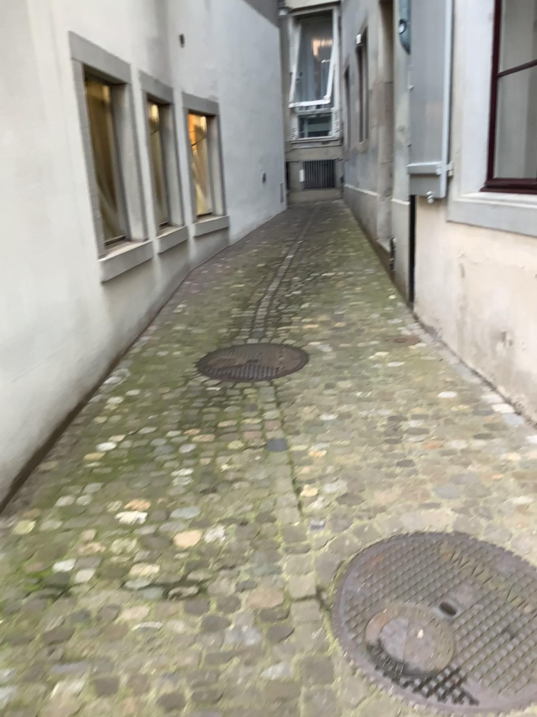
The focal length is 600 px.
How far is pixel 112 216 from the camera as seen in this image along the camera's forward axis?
13.2 feet

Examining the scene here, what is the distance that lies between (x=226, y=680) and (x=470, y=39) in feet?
11.3

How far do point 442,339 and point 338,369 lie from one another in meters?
0.83

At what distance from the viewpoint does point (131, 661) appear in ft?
5.89

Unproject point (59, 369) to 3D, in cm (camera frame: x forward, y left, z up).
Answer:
(310, 109, -10)

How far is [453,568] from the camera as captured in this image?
2.04m

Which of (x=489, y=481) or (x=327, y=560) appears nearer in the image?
(x=327, y=560)

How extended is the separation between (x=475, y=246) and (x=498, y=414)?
974 mm

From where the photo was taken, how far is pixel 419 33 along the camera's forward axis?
4.07m

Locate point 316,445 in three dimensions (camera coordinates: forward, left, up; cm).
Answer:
(286, -23, -45)

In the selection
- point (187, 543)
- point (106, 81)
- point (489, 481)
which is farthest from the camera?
point (106, 81)

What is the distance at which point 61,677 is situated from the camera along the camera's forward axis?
1.76 m

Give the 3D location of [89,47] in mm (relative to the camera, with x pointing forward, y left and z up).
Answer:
(3568, 1065, 1812)

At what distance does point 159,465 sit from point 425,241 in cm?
251

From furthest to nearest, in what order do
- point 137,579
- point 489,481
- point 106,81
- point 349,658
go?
point 106,81, point 489,481, point 137,579, point 349,658

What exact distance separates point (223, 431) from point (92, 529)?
0.88m

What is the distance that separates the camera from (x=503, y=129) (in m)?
3.50

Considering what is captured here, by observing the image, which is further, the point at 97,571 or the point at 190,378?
the point at 190,378

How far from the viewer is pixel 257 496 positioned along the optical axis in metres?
2.51

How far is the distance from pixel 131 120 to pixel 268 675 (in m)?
4.00

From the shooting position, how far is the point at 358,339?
164 inches

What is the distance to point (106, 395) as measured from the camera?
11.7 feet

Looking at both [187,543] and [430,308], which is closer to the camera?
[187,543]
